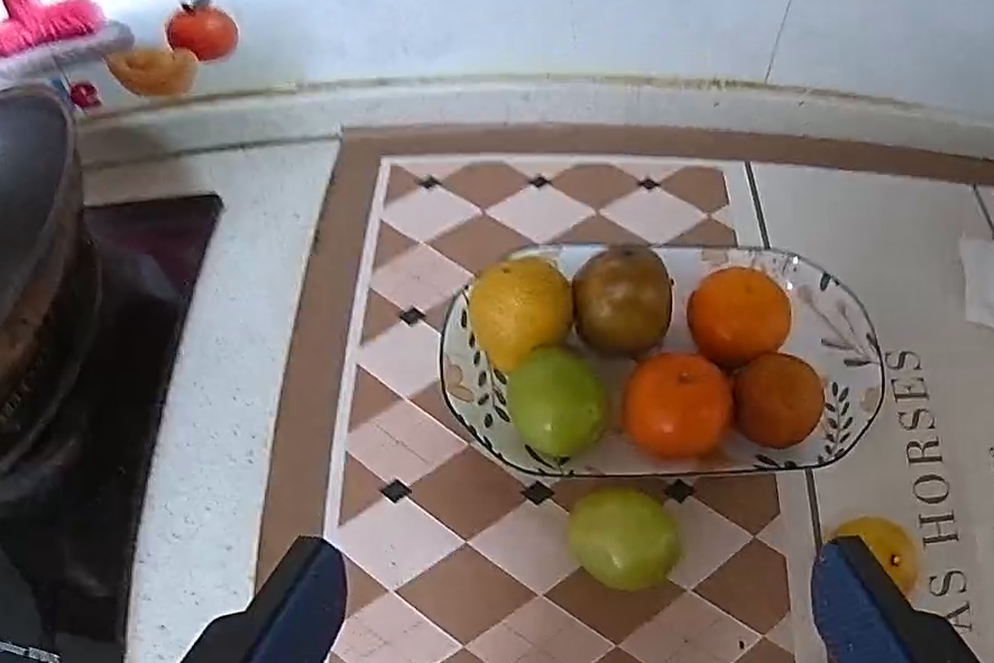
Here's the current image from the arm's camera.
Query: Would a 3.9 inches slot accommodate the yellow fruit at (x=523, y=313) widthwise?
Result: Yes
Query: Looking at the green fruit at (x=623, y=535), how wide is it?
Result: 2.2 inches
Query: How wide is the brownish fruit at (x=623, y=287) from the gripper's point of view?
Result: 2.2 inches
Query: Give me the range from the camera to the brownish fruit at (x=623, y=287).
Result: 15.0 inches
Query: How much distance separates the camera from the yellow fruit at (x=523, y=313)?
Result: 14.8 inches
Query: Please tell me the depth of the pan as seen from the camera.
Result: 14.5 inches
